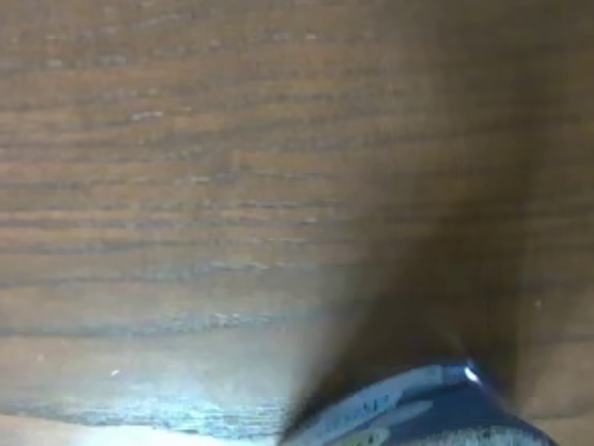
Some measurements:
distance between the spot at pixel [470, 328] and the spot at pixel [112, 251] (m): 0.118
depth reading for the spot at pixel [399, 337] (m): 0.210
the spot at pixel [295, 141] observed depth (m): 0.212
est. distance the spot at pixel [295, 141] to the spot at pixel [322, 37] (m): 0.033
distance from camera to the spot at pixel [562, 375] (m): 0.203
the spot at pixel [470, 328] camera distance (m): 0.207
